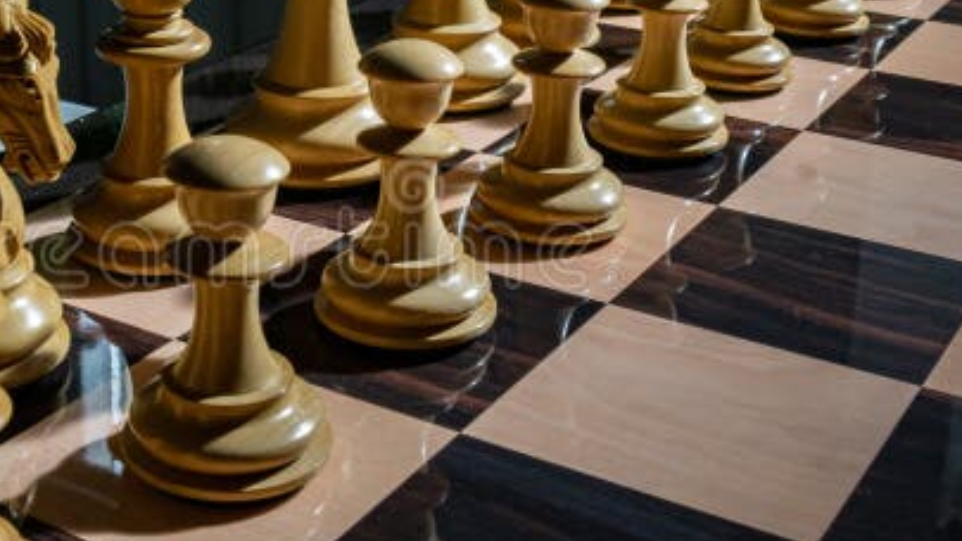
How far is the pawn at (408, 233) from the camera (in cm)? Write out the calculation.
Opposite edges: (452, 51), (393, 352)
True span ~ 5.9 cm
Span in the image = sqrt((452 - 393)**2 + (352 - 51)**2) = 307 px
Focal length ~ 1650 px
Distance = focal length * true span / span in the image = 1650 * 5.9 / 307 = 31.7 cm
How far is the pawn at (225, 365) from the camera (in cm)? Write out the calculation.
Opposite edges: (264, 141), (195, 502)
True span ~ 5.9 cm
Span in the image = sqrt((264 - 195)**2 + (502 - 141)**2) = 368 px
Distance = focal length * true span / span in the image = 1650 * 5.9 / 368 = 26.5 cm
